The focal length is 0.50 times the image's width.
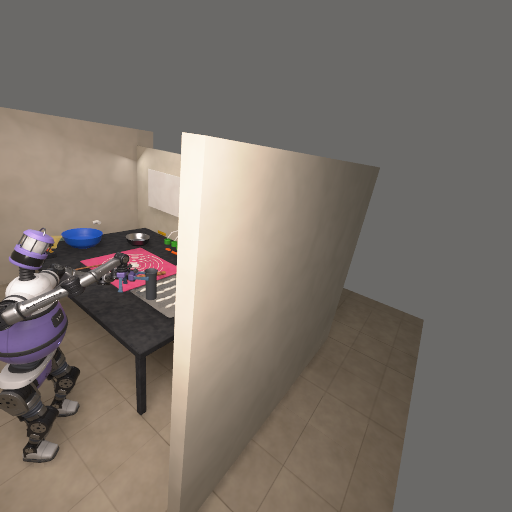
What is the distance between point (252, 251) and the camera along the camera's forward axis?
1.177 meters

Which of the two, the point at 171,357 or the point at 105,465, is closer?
the point at 105,465

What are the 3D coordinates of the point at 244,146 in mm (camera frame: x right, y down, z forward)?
(-39, -374, 901)

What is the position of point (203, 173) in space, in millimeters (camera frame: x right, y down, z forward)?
(-158, -248, 791)

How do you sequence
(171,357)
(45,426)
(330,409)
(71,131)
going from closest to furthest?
(45,426)
(330,409)
(171,357)
(71,131)

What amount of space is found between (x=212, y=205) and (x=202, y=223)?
2.71 inches

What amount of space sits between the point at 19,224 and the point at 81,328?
5.767 ft

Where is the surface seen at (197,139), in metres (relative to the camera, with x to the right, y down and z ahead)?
(-0.171, -0.341, 0.770)

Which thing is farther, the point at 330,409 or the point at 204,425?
the point at 330,409

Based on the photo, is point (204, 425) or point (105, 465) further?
point (105, 465)

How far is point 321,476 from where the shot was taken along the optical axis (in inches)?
78.04

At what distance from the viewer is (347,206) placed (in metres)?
2.198

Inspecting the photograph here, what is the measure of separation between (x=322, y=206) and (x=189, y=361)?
47.79 inches

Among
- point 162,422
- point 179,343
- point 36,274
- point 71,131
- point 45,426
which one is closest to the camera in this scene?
point 179,343

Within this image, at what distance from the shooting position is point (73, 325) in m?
3.057

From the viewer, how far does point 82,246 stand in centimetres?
321.6

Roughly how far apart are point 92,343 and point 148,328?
4.009ft

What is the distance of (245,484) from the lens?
1864 mm

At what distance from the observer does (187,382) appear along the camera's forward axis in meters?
1.108

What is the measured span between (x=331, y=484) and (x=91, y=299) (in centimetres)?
243.9

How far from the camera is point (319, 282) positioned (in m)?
2.271

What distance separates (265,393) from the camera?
2.055 m

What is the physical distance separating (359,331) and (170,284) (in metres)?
2.711
